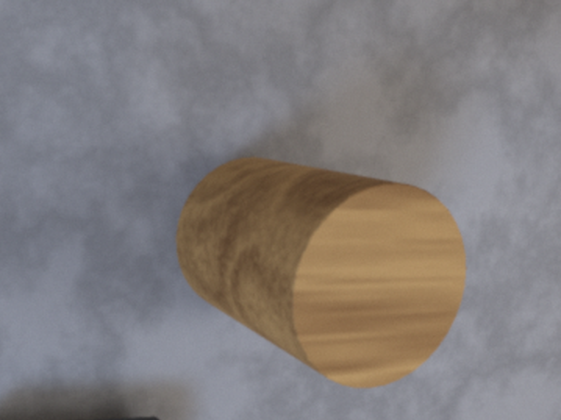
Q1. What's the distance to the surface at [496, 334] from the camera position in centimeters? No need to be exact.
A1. 36 cm.

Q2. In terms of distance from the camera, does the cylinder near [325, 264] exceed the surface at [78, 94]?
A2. No.

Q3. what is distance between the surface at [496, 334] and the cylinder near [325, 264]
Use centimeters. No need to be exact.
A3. 18 cm.

